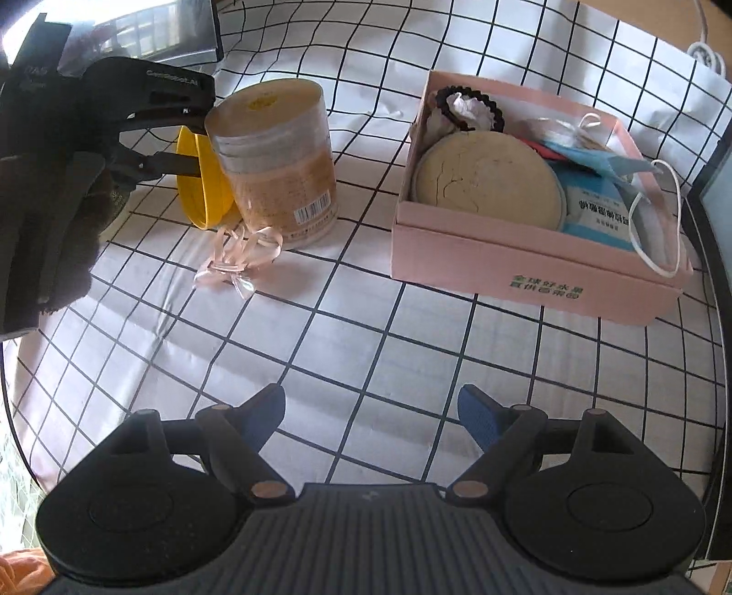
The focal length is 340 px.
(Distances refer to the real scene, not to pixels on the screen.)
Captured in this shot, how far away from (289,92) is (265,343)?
0.153 metres

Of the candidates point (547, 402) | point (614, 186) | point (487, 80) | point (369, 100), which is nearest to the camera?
point (547, 402)

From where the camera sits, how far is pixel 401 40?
279mm

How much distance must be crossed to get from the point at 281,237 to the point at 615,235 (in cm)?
22.5

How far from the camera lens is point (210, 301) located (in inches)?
8.47

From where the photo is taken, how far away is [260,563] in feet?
0.122

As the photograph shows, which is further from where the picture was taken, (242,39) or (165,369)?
(242,39)

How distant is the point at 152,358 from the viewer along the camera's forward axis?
0.638ft

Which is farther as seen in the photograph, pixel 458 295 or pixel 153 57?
pixel 153 57

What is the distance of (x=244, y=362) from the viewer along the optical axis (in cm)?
19.3

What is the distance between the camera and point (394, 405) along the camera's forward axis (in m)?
0.178

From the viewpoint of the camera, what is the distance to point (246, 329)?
0.204m

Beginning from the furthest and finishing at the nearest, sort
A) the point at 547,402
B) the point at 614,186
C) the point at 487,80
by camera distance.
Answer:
the point at 487,80 → the point at 614,186 → the point at 547,402

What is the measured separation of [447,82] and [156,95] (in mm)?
242

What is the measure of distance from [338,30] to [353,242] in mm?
272

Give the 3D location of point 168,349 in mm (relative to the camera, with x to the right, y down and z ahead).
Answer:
(-135, 28, 198)

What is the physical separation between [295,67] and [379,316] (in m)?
0.307

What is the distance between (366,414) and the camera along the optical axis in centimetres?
17.6

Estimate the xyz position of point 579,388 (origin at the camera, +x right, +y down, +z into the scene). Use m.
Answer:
(0.128, 0.049, 0.176)

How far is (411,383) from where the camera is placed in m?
0.184

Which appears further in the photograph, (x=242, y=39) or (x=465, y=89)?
(x=242, y=39)

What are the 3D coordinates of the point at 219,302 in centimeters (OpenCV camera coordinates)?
(-10.2, -0.3, 21.4)

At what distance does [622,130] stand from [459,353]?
269 mm
